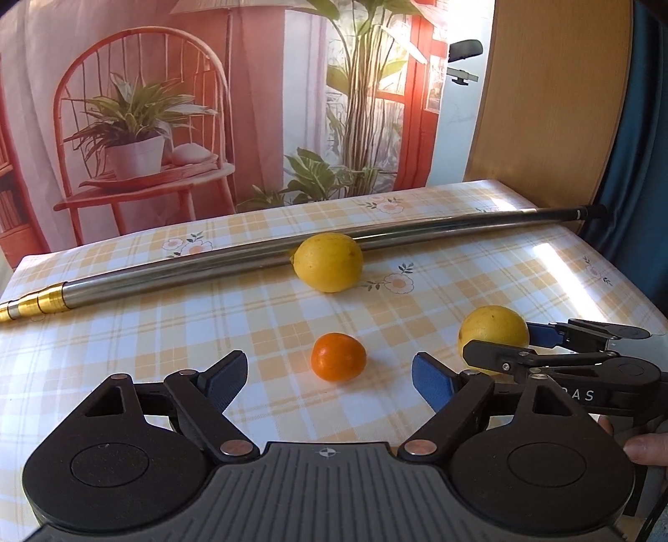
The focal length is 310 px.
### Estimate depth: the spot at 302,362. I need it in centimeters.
Around 23.7 centimeters.

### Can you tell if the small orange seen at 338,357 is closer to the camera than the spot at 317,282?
Yes.

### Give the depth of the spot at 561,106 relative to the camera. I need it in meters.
Around 0.424 meters.

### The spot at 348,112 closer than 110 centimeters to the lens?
Yes.

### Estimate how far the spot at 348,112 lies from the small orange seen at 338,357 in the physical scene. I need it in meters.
Around 0.596 meters.

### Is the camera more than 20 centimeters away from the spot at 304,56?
Yes.

